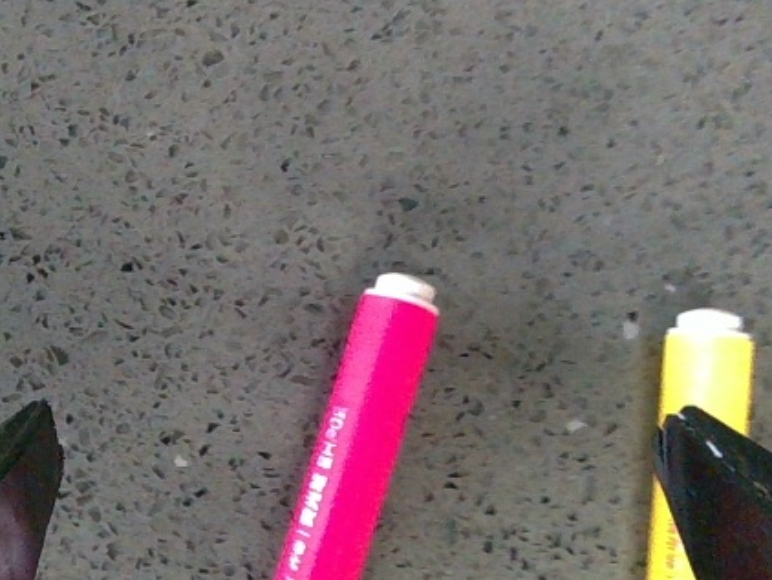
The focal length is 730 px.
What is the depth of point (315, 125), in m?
0.155
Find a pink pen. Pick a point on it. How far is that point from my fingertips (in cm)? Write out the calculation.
Where the fingertips would meet: at (345, 426), depth ≈ 10.0 cm
Pink pen: at (390, 337), depth ≈ 13.6 cm
Ahead = object depth - fingertip depth = 13.6 - 10.0 = 3.6 cm
Right of the fingertips ≈ 1.1 cm
Down from the fingertips ≈ -0.9 cm
Straight-line distance = √(ahead² + right² + down²) = √(3.6² + 1.1² + (-0.9)²) = 3.9 cm
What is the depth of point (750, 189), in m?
0.155
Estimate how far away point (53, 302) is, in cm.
14.7
